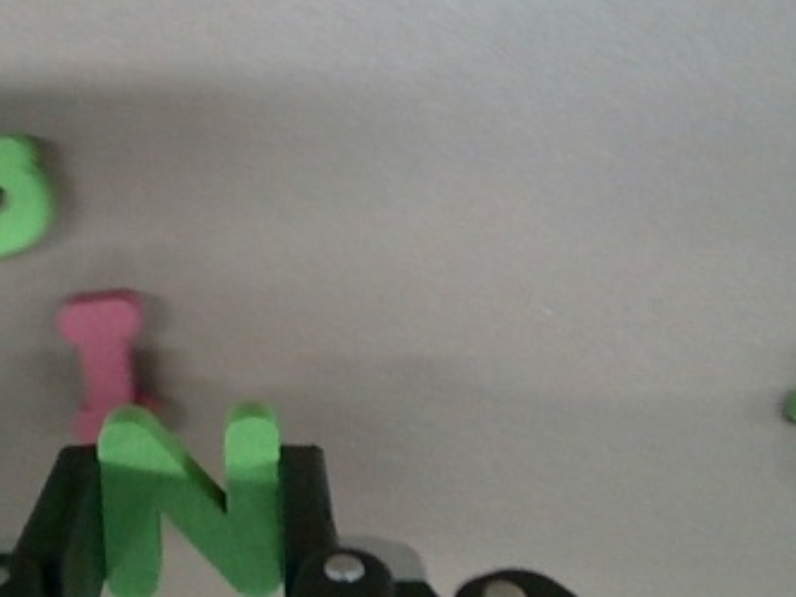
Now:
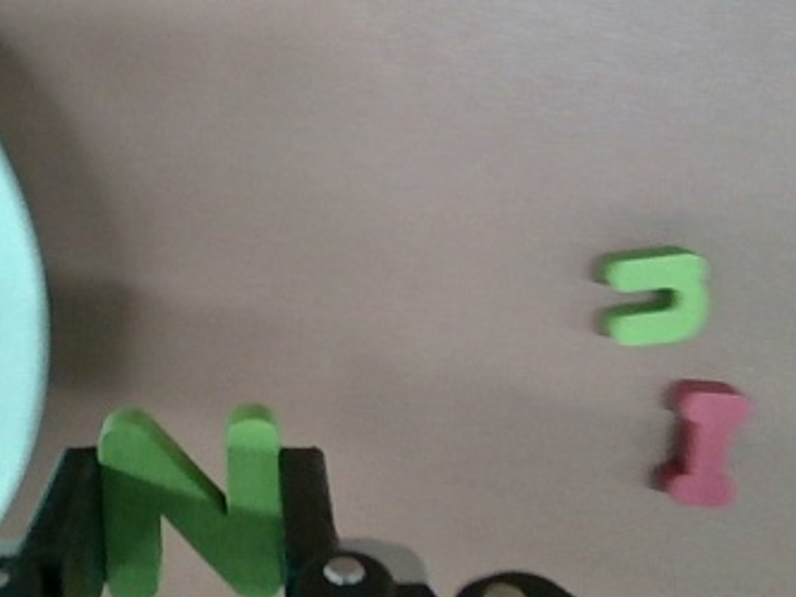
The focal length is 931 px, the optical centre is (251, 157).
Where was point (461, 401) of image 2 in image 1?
out of view
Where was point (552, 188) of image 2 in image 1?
out of view
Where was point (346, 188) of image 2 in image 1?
out of view
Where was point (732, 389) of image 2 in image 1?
[126, 296]
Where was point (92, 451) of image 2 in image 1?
on the gripper
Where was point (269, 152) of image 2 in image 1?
out of view
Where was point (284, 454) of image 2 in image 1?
on the gripper
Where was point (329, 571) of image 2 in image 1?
on the gripper
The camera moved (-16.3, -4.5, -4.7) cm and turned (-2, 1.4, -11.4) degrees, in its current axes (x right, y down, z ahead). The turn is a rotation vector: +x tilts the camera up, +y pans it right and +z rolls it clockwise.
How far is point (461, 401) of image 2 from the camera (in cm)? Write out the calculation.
In image 1: out of view, so can't triangulate
Depth: about 24.9 cm
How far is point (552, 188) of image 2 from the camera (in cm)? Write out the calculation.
In image 1: out of view, so can't triangulate
Depth: about 23.9 cm
